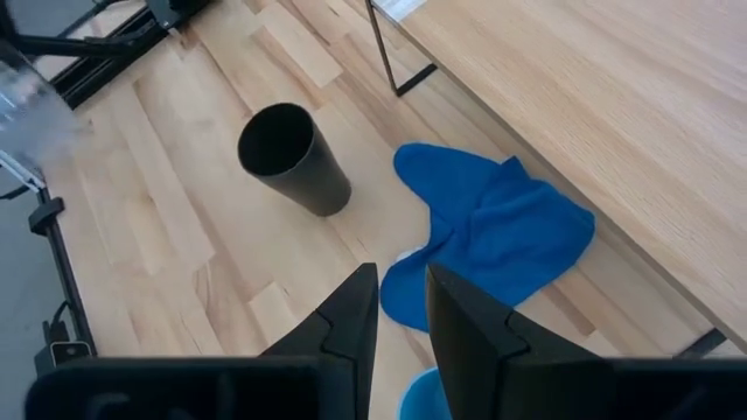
Input: Could you estimate how far the blue cloth at <496, 238> is from the fingertips of the gripper? Give it in inches.
Output: 11.1 inches.
